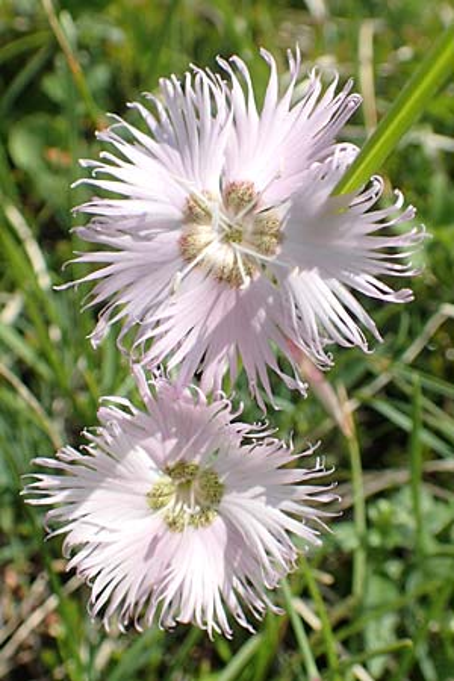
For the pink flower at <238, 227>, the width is 3.0 cm.
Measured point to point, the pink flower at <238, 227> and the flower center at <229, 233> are 0.2 cm apart.
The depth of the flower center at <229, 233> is 15.6 cm.
